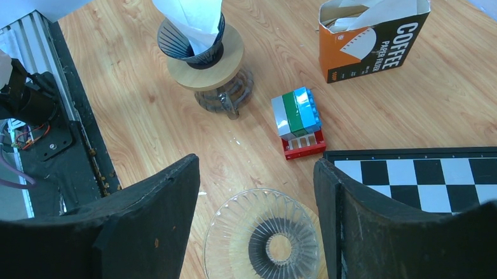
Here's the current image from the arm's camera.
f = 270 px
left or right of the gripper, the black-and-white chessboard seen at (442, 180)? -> Right, no doubt.
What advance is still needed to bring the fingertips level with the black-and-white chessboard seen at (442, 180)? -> 9.8 cm ahead.
